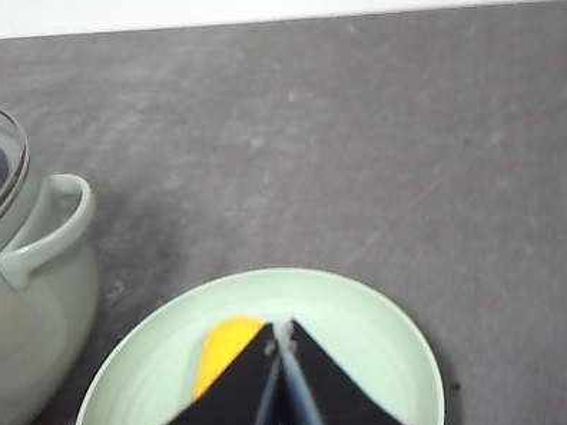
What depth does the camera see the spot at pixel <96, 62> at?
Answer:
Approximately 803 millimetres.
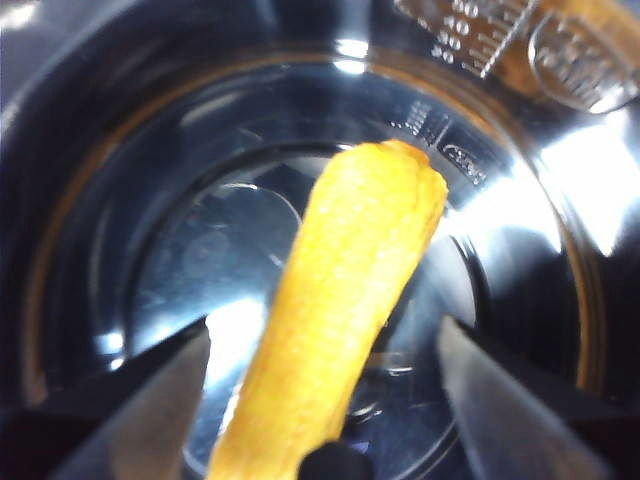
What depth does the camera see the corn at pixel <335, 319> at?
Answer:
Approximately 122 millimetres.
